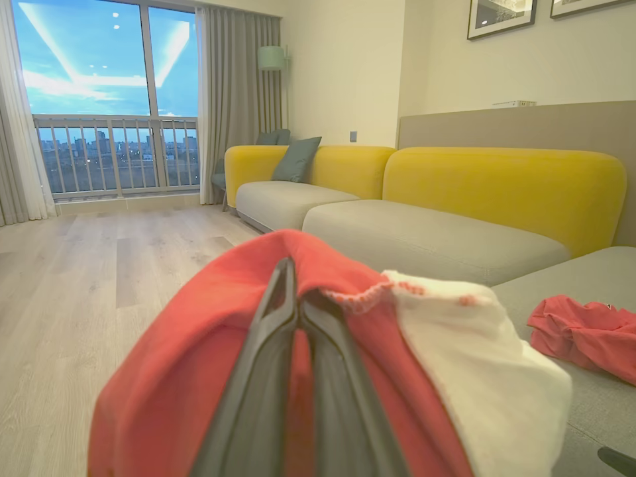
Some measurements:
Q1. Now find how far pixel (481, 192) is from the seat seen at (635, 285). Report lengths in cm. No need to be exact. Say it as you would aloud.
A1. eighty-eight centimetres

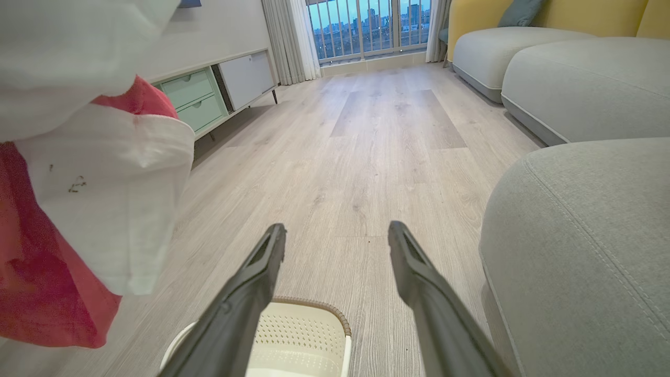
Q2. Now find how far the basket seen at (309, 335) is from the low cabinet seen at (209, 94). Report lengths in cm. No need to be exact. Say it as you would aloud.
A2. one hundred sixty-nine centimetres

